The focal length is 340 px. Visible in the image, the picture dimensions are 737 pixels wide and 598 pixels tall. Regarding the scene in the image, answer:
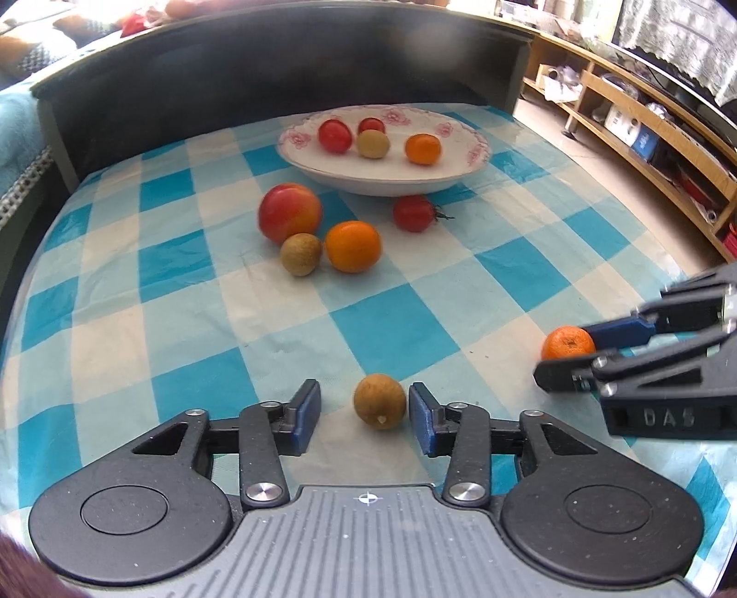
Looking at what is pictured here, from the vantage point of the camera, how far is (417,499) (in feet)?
0.20

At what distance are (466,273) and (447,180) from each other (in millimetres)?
65

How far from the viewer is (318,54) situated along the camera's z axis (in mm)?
300

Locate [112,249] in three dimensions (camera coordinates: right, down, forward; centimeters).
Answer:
(-20.4, -5.0, 21.4)

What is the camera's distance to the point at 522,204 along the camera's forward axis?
0.900ft

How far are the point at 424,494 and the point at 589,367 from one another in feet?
0.39

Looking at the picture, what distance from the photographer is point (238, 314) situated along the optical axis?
19.2cm

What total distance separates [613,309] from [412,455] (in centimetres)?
18.3

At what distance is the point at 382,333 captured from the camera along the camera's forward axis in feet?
0.63

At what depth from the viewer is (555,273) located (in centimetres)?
22.8

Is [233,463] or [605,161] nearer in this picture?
[233,463]

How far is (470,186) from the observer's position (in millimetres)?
287

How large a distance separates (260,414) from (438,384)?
105mm

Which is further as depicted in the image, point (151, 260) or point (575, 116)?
point (575, 116)

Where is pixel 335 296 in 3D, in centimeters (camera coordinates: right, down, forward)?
(-2.1, -0.9, 20.6)

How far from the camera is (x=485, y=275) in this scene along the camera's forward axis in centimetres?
22.4

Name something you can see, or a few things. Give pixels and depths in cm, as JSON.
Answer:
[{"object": "plate", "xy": [479, 159], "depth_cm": 25.6}, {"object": "checked cloth", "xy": [406, 322], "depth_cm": 19.9}]

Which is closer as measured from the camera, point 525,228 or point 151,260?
point 151,260
